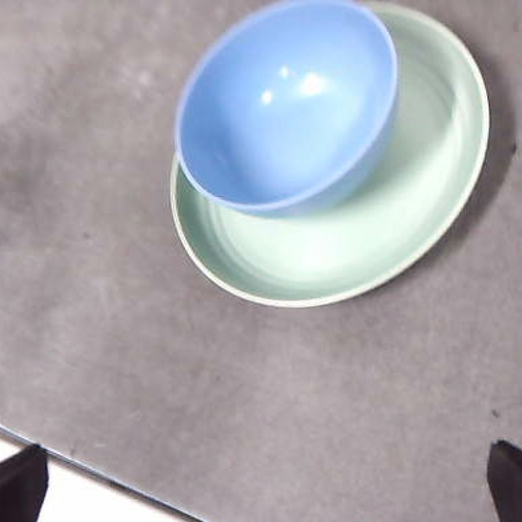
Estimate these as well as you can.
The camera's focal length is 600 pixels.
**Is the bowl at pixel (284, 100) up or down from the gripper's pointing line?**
Up

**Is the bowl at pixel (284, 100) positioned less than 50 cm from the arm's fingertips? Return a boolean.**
True

